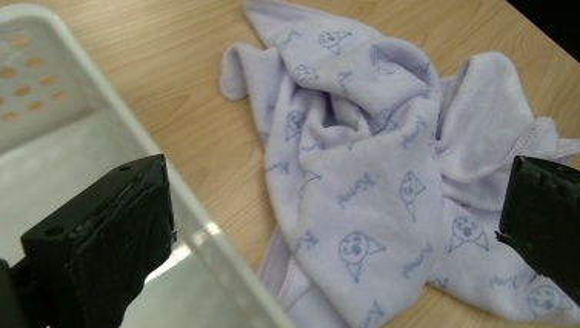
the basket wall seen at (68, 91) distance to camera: 22.2 centimeters.
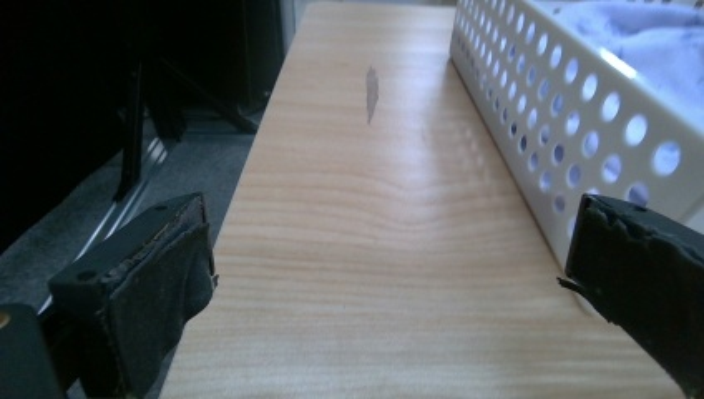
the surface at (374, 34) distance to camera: 35.2 centimeters.
